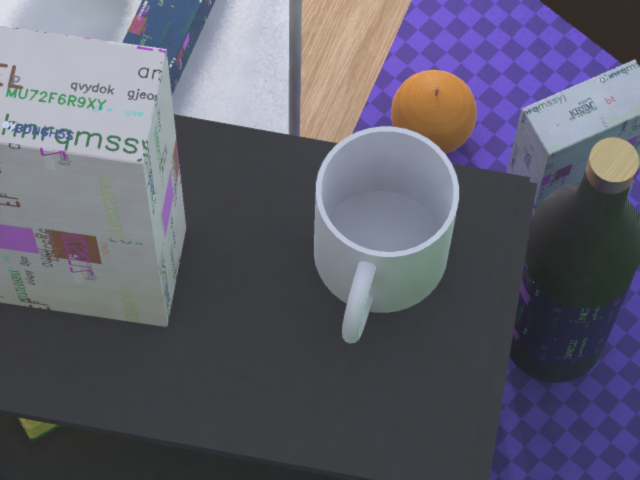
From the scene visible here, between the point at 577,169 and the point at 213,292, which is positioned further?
the point at 577,169

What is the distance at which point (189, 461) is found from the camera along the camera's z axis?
1303 mm

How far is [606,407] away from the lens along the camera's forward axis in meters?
1.485

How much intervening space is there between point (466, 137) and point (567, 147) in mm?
169

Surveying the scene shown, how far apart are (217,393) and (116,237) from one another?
0.465 ft

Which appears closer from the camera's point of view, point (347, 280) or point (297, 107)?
point (347, 280)

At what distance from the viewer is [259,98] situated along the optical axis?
157.1 centimetres

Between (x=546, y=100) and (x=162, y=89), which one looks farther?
(x=546, y=100)

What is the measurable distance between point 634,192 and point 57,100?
0.673 metres

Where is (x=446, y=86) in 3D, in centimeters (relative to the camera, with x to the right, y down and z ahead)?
(9.5, -11.5, 152.1)

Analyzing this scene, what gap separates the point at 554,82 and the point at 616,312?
0.260 metres

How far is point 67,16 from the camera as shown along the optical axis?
1597 mm

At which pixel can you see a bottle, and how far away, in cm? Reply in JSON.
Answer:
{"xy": [578, 268], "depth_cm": 131.1}

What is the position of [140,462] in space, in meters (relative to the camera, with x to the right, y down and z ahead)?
(-0.115, 0.143, 1.302)

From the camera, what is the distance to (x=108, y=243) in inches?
42.46

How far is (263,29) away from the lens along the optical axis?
1.595m

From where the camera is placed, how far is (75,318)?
118.5 centimetres

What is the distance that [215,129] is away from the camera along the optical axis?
4.051 ft
